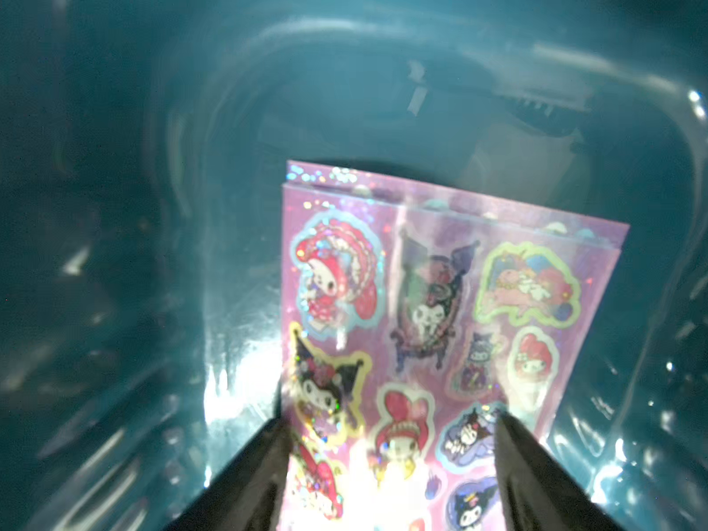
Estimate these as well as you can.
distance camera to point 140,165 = 7.6 centimeters
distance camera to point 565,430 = 9.0 centimeters
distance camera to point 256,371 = 9.3 centimeters
